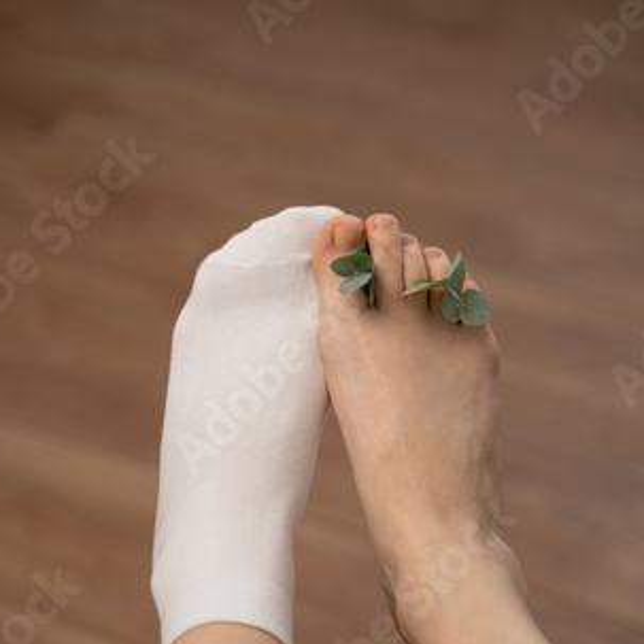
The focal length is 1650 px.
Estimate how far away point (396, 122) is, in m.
1.036
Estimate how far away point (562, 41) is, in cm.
110.0
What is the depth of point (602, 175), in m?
1.019
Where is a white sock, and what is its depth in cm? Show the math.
Position in the image: (241, 432)
Edge pixels: (215, 619), (270, 219)
Size in the image = √((270 − 215)² + (619 − 219)²) = 404 px
Real size ≈ 20.0 cm
Distance = focal length × real size / size in the image = 1650 × 20.0 / 404 = 81.7 cm
